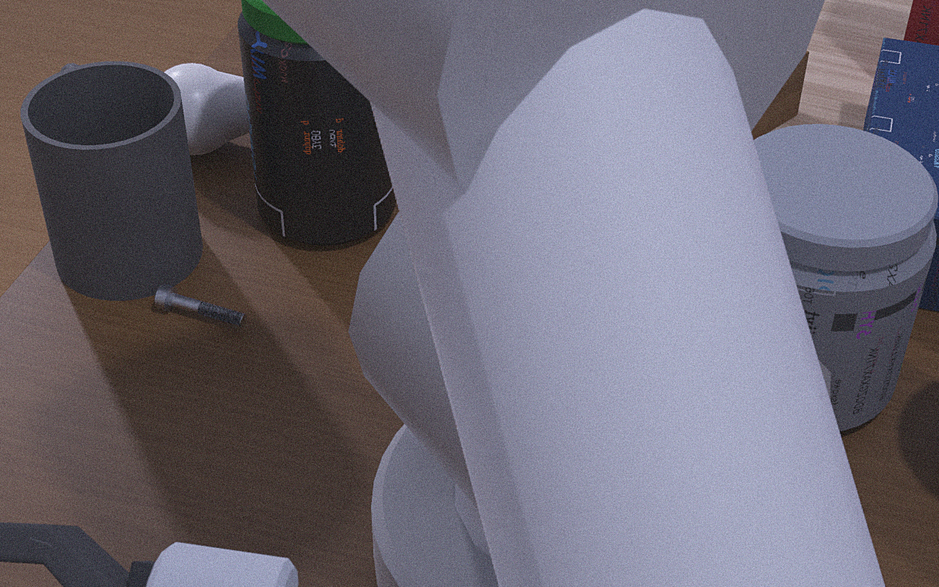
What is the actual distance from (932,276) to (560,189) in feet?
1.237

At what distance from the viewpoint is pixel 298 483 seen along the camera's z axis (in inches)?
22.04

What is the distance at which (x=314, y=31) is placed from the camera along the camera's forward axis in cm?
33.3

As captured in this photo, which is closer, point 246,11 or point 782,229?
point 782,229

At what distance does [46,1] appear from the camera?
2.309 m

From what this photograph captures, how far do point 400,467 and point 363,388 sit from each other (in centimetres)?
8.5

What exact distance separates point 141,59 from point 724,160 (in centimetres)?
197.9

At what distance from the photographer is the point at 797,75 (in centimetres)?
73.0

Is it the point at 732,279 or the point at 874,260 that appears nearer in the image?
the point at 732,279

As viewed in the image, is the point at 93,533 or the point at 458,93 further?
the point at 93,533

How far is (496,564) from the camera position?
316 mm

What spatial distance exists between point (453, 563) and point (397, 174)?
0.202 metres

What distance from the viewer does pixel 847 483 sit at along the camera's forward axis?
314 mm

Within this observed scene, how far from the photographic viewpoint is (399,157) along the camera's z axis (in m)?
0.322

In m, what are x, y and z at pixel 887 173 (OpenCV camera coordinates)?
(0.157, -0.045, 0.545)

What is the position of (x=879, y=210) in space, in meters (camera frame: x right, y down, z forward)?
(0.150, -0.030, 0.528)

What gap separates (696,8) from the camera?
1.025ft
